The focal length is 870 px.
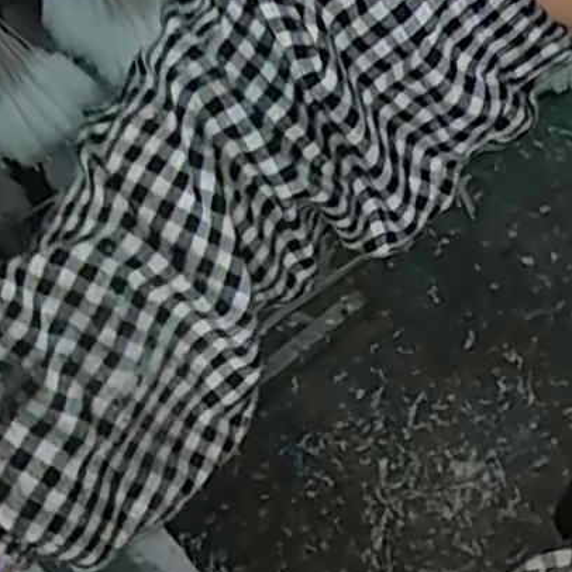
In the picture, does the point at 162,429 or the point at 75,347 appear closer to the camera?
the point at 75,347

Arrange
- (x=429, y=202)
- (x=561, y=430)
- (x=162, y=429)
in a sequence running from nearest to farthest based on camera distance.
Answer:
1. (x=162, y=429)
2. (x=429, y=202)
3. (x=561, y=430)

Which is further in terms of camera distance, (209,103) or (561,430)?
(561,430)

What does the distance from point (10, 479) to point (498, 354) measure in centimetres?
106.1

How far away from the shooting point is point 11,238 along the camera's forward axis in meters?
1.020

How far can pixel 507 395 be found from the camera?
3.911 ft

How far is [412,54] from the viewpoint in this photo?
0.969ft

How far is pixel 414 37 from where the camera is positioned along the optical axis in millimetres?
293

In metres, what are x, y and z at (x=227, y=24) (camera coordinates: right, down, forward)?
(-0.020, -0.089, 0.316)

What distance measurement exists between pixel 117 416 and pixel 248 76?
12.5 cm

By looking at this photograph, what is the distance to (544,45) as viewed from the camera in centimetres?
30.2

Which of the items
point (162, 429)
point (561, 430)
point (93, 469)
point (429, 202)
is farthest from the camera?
point (561, 430)

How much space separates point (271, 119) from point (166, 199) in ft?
0.156

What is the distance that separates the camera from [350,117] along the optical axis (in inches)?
12.16

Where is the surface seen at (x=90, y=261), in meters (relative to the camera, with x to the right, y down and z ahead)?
(-0.061, -0.007, 0.284)

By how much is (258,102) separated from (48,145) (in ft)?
1.746

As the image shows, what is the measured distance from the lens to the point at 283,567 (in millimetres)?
1073

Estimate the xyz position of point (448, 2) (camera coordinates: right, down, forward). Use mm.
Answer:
(52, -90, 288)

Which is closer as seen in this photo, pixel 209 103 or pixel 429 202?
pixel 209 103

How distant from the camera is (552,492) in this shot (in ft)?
3.610

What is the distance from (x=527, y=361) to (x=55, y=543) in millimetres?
1052

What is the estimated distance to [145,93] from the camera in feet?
1.057

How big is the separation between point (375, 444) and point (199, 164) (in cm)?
92.8
